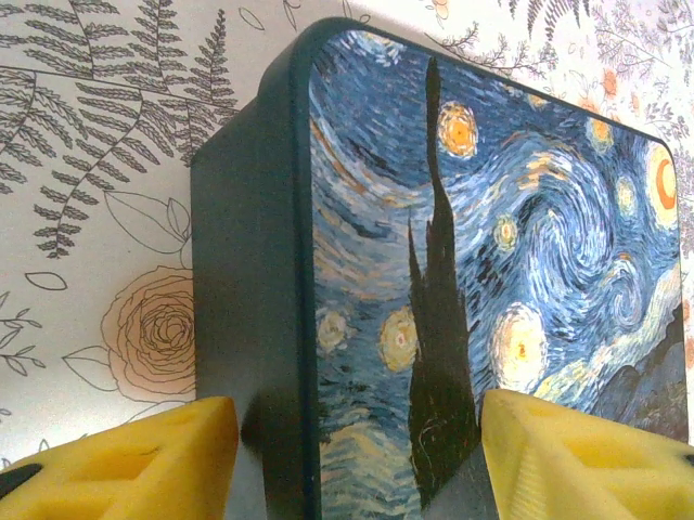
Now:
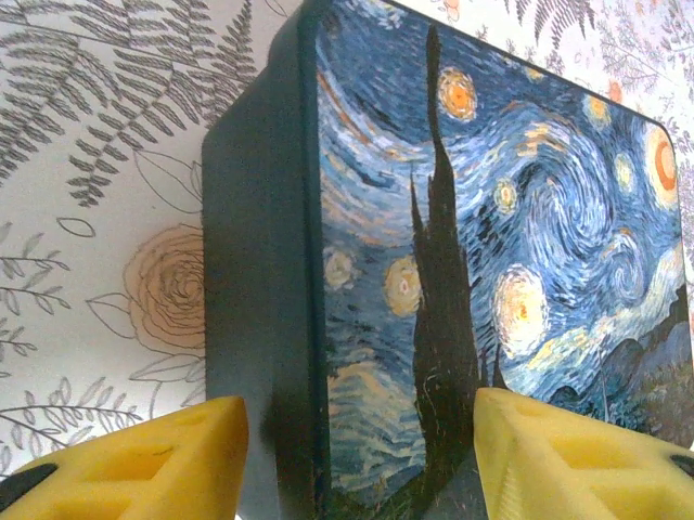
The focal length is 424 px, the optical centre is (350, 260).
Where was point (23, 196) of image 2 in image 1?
out of view
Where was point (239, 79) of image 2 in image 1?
[214, 104]
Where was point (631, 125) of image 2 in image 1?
[633, 145]
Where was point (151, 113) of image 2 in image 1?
[120, 149]
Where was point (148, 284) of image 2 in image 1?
[127, 333]
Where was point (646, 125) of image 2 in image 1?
[648, 143]
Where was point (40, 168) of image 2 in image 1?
[2, 222]
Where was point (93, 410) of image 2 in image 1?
hidden
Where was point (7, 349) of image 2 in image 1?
out of view
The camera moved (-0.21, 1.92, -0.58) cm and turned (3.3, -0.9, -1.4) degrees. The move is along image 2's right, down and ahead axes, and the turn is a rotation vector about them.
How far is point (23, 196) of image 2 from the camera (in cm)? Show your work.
Match in image 1: out of view, so can't triangulate
Depth by eye ≈ 11.0 cm
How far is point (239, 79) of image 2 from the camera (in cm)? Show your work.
Match in image 1: (214, 104)
Lens distortion: small
Without the rotation = (214, 104) rotated by (-3.3, 0.9, 1.4) degrees = (227, 129)
Parallax in y = 129 − 79 = 50 px
Pixels from centre = 129 − 260 = -131 px
Depth = (focal length × move down − pixels from centre × move ahead) ÷ parallax = (424 × 1.92 − (-131) × (-0.58)) ÷ 50 = (814.08 − 75.98) ÷ 50 = 738.1 ÷ 50 = 14.8 cm
